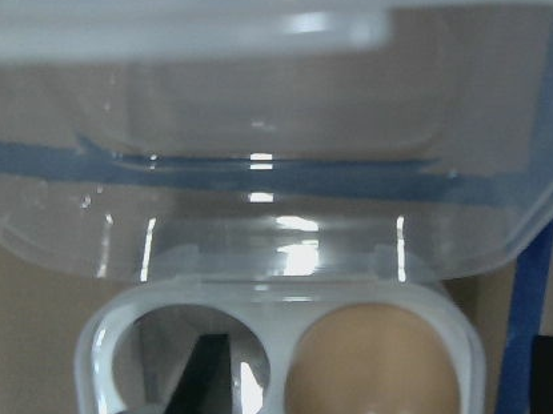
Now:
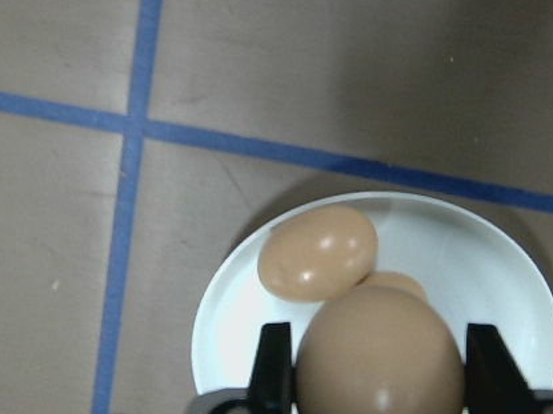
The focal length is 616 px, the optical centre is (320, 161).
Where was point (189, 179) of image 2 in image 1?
out of view
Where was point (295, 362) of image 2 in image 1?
on the gripper
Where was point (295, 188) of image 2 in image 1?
out of view
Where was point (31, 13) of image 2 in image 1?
out of view
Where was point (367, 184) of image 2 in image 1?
out of view
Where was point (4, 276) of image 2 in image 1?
out of view
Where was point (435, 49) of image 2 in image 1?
out of view
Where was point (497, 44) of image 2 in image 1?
out of view
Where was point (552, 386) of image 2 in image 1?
out of view
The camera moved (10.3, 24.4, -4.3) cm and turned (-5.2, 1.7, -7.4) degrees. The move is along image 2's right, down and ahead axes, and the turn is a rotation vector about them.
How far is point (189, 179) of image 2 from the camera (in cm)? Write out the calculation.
Match in image 1: out of view, so can't triangulate
Depth ≈ 30.5 cm
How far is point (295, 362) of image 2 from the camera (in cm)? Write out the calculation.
Match in image 1: it moves with the camera, so can't triangulate
Depth ≈ 14.8 cm
